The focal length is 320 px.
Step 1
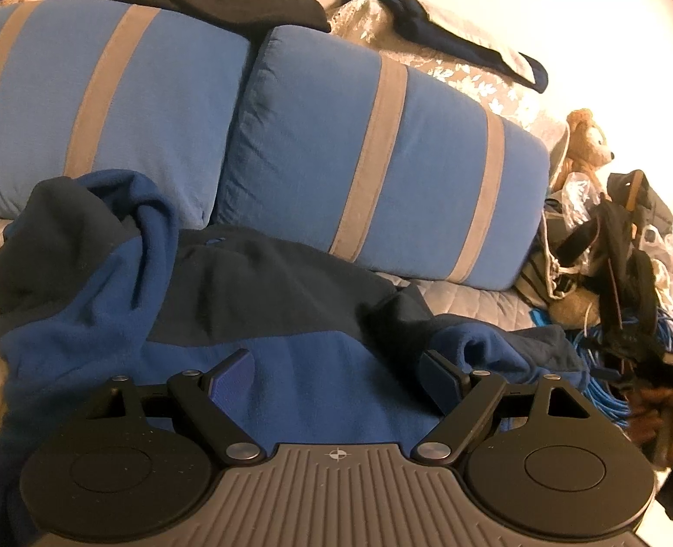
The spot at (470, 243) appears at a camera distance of 50.7 cm.
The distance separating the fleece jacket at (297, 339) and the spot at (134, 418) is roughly 21.0 cm.
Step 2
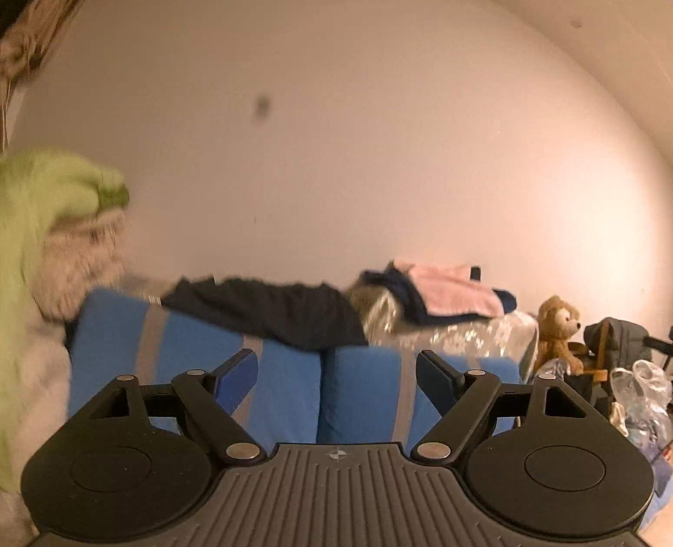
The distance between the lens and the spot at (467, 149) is 103.1 cm.
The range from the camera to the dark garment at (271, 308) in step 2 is 72.4 cm.
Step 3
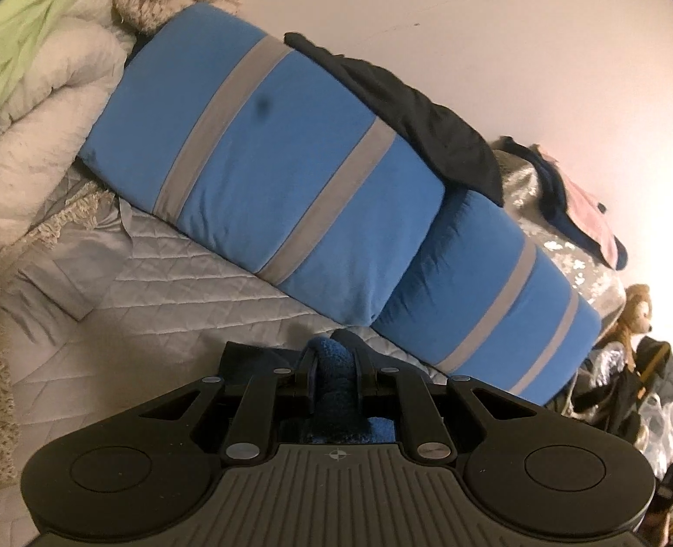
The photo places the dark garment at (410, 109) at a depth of 46.8 cm.
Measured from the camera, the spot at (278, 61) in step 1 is 34.5 cm away.
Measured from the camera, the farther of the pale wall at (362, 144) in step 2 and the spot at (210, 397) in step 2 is the pale wall at (362, 144) in step 2.
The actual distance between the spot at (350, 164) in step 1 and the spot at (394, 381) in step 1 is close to 27.6 cm.
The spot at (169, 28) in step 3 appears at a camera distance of 31.4 cm.
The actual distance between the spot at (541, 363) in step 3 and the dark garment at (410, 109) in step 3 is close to 60.8 cm.
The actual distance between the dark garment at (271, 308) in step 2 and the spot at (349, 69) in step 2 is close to 81.0 cm.
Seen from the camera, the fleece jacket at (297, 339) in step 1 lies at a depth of 27.3 cm.
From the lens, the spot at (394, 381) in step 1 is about 26.9 cm away.
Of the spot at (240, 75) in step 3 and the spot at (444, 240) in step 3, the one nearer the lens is the spot at (240, 75) in step 3.
